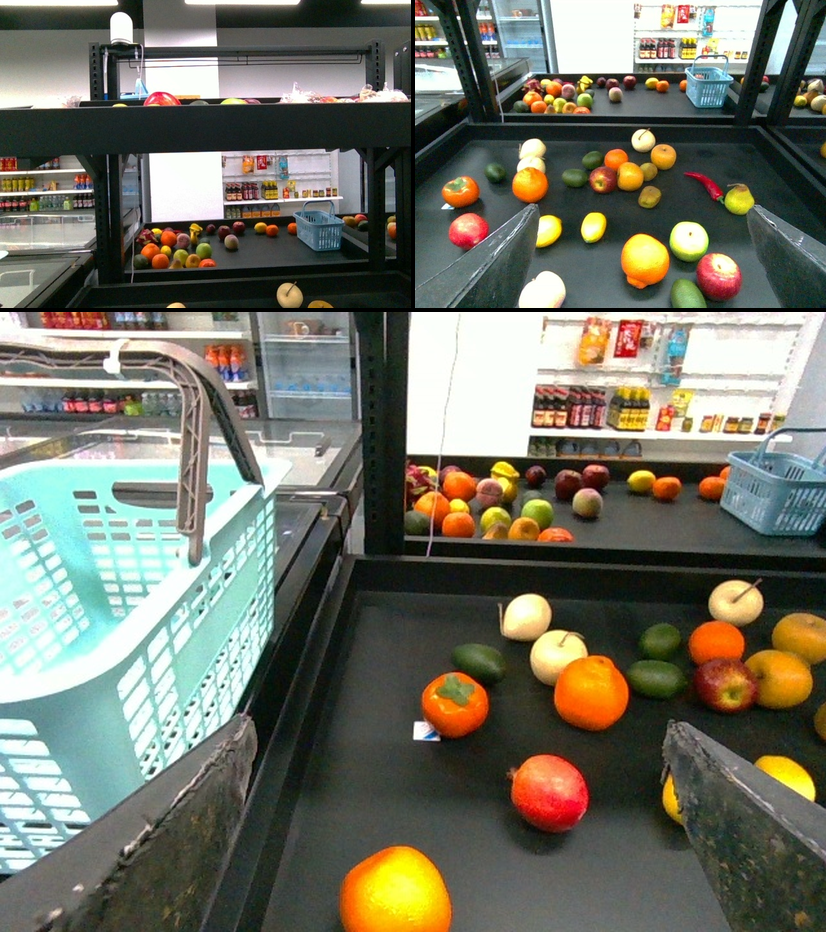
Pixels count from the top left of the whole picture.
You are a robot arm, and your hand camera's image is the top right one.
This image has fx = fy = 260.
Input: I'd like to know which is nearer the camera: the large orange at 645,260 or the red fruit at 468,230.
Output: the large orange
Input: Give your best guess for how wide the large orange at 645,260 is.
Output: approx. 9.9 centimeters
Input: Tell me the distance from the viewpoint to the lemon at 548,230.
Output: approx. 59.5 centimeters
